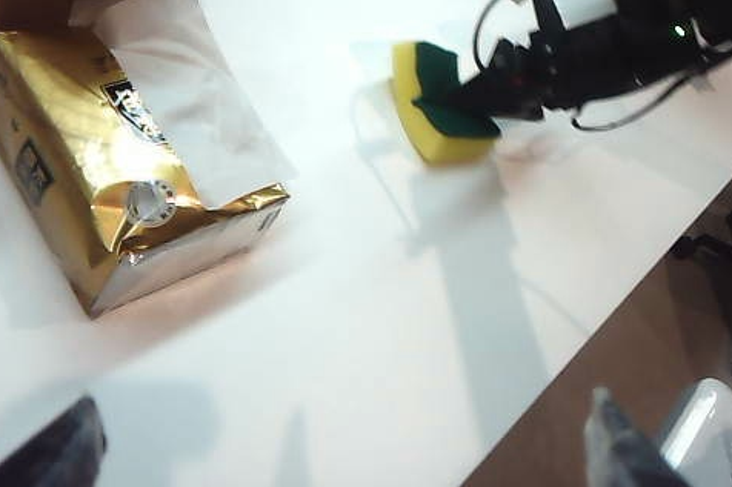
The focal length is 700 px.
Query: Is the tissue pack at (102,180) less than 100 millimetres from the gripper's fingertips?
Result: Nope.
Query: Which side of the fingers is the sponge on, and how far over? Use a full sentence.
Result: The lateral shift required before the jaws line up with the sponge is 33 millimetres right.
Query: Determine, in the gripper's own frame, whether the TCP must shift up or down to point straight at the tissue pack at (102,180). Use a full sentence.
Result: In the gripper's own frame, the vertical direction toward the tissue pack at (102,180) is down.
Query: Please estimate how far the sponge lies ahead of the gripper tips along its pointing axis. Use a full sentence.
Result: The fingertips would draw even with the sponge after a forward move of 401 millimetres.
